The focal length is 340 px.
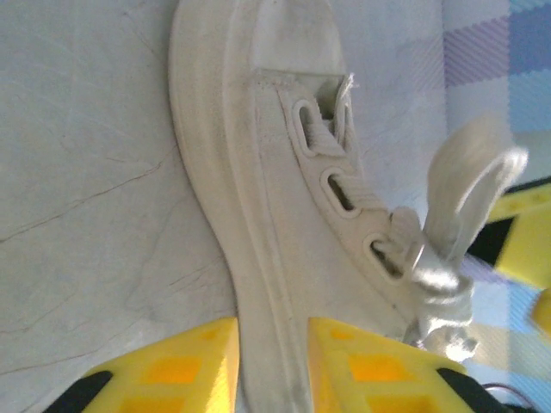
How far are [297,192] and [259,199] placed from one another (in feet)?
0.055

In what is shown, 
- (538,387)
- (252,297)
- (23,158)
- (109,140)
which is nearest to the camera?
(23,158)

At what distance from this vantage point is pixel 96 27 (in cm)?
12.0

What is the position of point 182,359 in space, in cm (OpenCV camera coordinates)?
(-1.8, 3.2, 7.0)

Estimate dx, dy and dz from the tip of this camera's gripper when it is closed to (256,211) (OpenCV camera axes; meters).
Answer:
(-0.006, -0.034, 0.037)

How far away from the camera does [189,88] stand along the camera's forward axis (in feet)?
0.427

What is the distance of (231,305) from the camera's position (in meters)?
0.174

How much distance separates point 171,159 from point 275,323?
8.6 centimetres

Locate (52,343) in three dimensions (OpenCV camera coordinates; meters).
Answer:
(-0.073, 0.045, 0.111)

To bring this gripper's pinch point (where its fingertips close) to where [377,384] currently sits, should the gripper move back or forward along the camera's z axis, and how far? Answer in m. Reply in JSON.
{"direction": "back", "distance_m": 0.033}

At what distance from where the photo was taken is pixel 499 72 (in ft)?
1.723

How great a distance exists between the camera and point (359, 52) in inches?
11.15

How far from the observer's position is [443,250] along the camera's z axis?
134 mm

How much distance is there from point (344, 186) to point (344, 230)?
0.018 m

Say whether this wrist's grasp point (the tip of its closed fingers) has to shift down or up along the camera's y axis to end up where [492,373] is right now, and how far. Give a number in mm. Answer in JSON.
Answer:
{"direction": "down", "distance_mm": 283}

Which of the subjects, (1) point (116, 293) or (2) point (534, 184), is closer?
(1) point (116, 293)

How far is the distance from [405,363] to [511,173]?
9.4 cm

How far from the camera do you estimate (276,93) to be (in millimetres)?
127

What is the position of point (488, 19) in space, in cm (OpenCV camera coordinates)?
(33.8, -29.2, 51.9)

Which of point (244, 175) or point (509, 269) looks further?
point (509, 269)

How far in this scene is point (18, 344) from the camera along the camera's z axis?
0.343 feet

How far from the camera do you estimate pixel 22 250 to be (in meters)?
0.105

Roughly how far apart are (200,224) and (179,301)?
3.6 centimetres

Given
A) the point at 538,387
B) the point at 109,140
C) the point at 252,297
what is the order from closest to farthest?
the point at 109,140 → the point at 252,297 → the point at 538,387

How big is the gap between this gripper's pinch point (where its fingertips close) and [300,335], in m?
0.058

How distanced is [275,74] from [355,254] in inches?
3.10

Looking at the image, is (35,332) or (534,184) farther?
(534,184)
